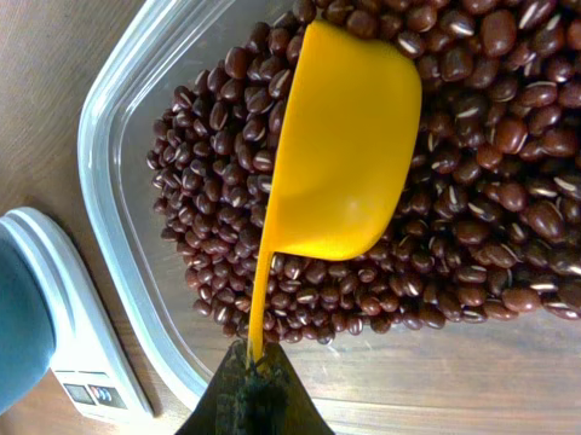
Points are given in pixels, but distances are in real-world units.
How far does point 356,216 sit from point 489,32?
4.7 cm

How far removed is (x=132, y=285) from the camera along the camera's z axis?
0.14 meters

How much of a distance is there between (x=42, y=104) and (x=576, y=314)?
347 mm

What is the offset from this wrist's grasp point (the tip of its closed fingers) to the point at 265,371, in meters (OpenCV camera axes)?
(0.002, -0.005, -0.019)

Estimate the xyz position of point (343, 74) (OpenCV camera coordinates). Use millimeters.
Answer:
(11, -31, 85)

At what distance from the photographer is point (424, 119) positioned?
0.318 feet

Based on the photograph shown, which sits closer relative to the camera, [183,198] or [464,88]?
[464,88]

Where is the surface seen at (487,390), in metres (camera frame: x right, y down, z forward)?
(0.073, 0.065, 0.151)

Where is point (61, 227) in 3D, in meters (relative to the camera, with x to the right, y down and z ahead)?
(-0.198, 0.009, 0.324)

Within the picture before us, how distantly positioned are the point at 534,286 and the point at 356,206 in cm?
4.6

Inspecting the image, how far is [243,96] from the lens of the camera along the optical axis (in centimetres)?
10.6

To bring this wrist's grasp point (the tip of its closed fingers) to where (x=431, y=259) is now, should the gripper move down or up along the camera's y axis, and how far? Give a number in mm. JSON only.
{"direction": "up", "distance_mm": 23}

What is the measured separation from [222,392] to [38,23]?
31.0 cm

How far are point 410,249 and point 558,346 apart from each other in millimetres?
65

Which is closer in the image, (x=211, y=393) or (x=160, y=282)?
(x=211, y=393)

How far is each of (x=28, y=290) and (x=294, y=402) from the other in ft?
1.00

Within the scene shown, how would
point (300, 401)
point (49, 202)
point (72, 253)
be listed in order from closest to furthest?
1. point (300, 401)
2. point (72, 253)
3. point (49, 202)

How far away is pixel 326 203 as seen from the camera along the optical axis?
3.47 inches

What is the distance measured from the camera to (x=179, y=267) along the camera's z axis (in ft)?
0.80

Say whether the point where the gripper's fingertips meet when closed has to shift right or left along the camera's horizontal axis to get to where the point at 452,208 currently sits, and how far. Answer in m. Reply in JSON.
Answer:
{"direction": "right", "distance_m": 0.047}

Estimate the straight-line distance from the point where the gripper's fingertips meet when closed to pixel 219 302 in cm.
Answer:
5.0

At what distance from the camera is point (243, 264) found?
127 millimetres

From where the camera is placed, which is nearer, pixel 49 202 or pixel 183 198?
pixel 183 198

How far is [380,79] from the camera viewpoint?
86 mm

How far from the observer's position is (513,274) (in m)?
0.10

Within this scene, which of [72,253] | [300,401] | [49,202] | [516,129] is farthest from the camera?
[49,202]

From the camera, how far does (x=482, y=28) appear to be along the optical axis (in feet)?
0.28
